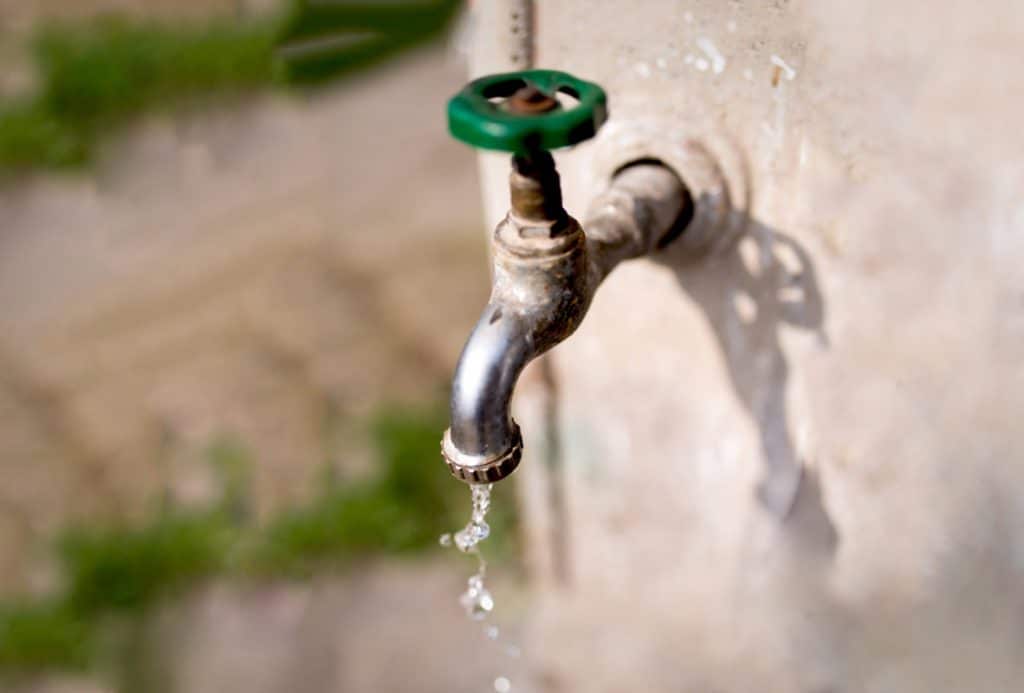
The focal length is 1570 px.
Of the outdoor faucet and the green valve handle seen at (527, 111), the bigger one in real life is the outdoor faucet.
To grasp the outdoor faucet, the gripper must open about 6.1 cm.
The outdoor faucet lies at roughly 54.6 cm from the camera.
